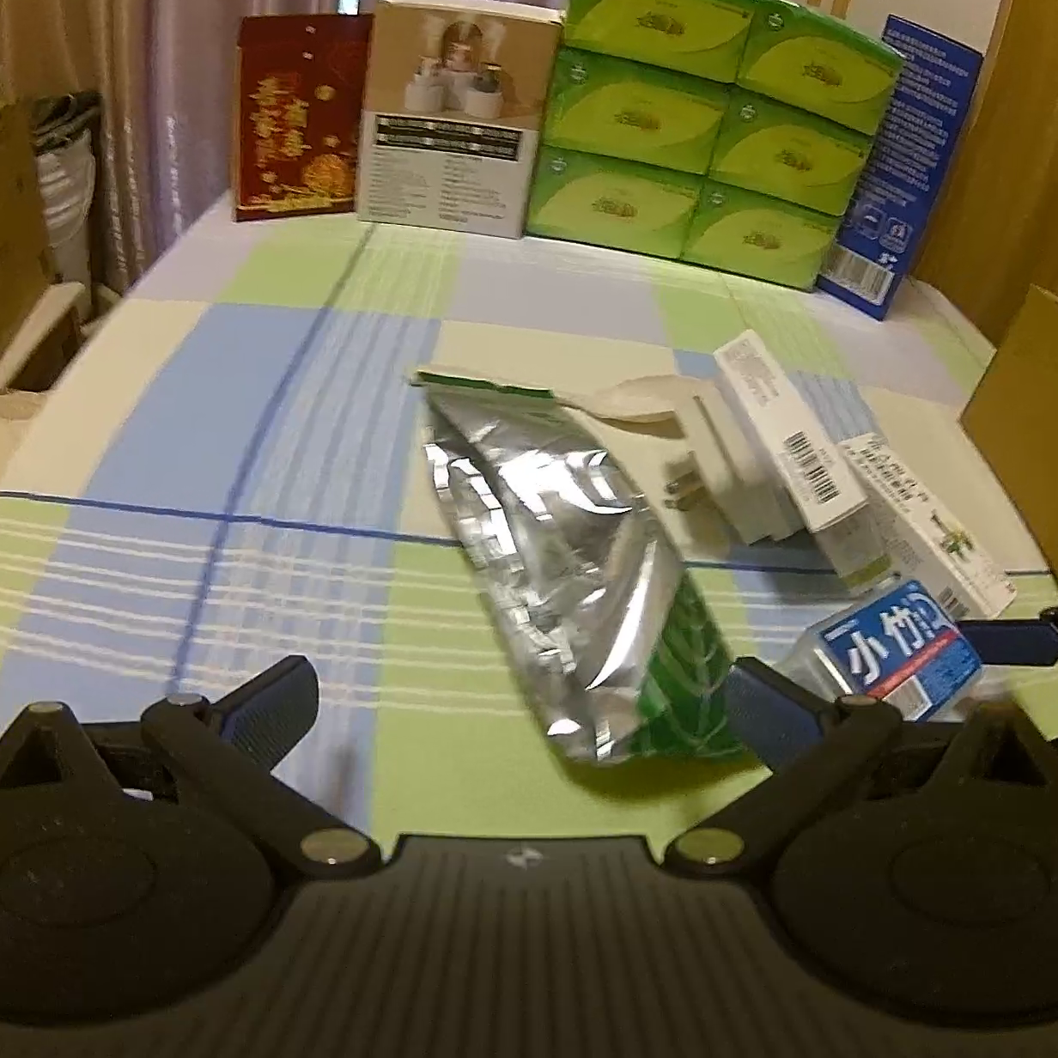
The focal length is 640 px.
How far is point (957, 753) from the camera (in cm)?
6.9
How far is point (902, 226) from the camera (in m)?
0.451
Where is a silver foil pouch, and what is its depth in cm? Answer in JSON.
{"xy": [614, 645], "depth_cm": 19.6}
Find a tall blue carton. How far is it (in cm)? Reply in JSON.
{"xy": [915, 145], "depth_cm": 40.2}
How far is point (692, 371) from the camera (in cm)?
37.8
